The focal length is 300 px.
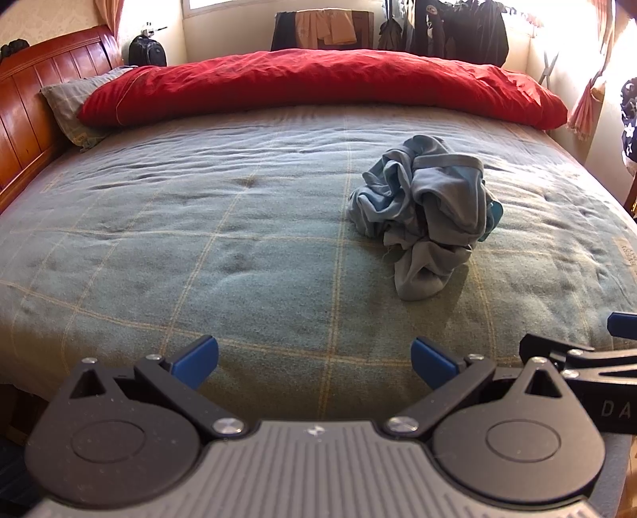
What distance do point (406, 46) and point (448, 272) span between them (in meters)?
1.769

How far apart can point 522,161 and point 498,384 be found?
690mm

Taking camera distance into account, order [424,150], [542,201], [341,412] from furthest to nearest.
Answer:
[542,201], [424,150], [341,412]

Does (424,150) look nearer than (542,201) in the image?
Yes

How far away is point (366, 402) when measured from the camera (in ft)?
0.734

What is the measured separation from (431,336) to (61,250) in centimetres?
55.5

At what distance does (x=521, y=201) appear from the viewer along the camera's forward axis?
0.404 metres

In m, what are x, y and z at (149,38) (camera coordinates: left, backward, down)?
(1.103, -1.286, -1.530)

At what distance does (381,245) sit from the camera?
342 mm

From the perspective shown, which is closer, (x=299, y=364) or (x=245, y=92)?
(x=299, y=364)

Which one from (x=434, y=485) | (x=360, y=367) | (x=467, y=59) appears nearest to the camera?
(x=434, y=485)

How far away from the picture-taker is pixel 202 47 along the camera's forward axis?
1.923 meters

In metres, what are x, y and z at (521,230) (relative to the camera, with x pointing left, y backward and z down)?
(-0.300, -0.353, -0.056)

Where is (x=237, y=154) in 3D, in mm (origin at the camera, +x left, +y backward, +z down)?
(158, -557, -233)

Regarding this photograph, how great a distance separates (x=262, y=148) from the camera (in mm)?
569

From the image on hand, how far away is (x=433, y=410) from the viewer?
65mm

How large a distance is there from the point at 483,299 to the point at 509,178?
328 millimetres

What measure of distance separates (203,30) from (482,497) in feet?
9.644

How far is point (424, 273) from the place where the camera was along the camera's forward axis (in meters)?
0.279

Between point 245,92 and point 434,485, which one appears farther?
point 245,92

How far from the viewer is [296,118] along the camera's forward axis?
706 millimetres

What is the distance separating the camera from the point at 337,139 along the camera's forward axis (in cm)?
58.0

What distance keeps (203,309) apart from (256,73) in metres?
0.778
